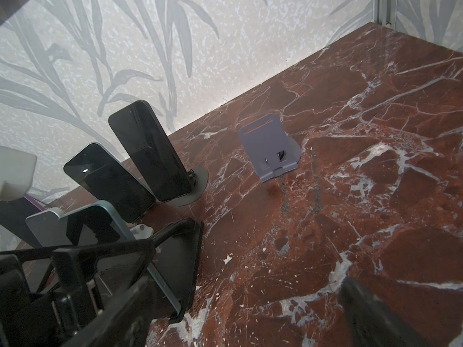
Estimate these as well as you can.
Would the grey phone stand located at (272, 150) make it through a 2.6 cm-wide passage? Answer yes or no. No.
